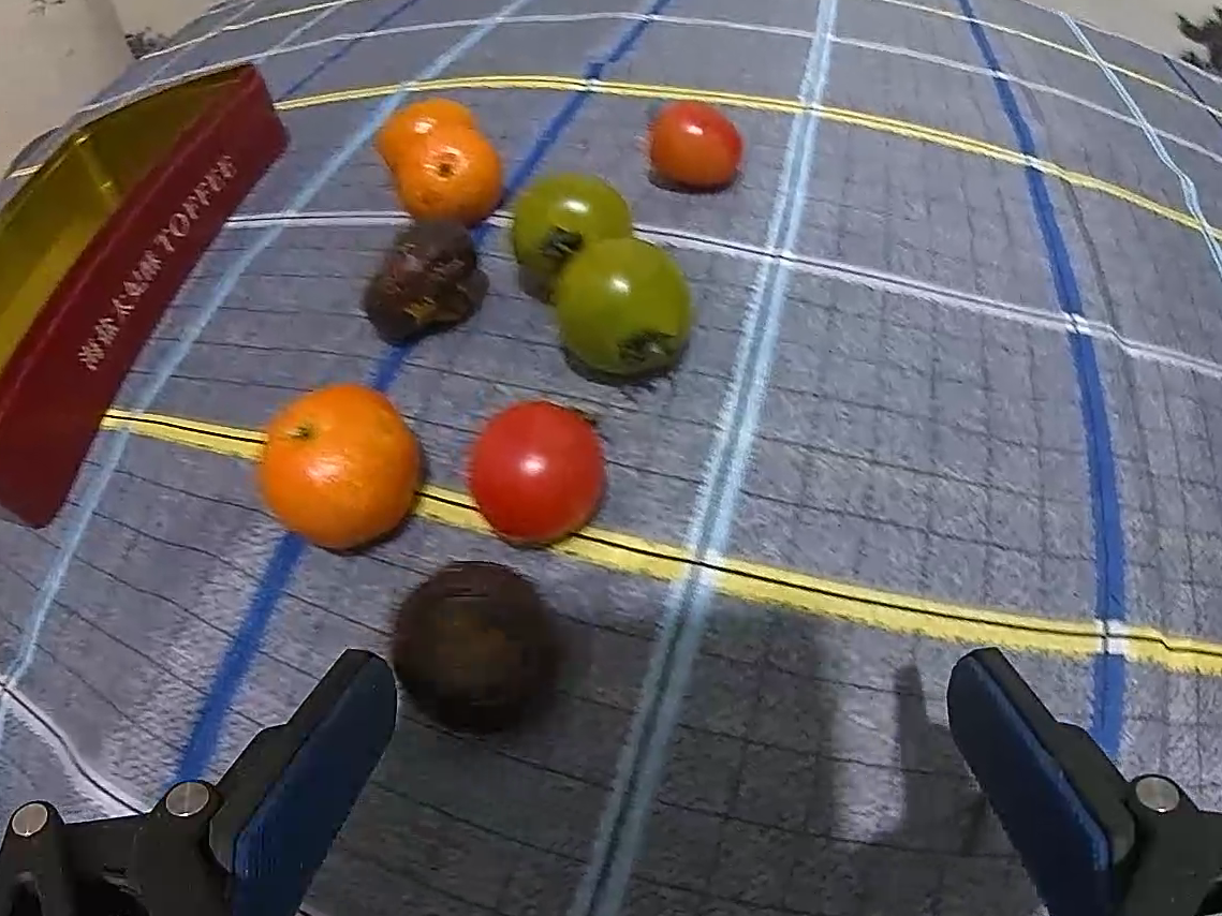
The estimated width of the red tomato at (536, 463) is 3.0 cm.
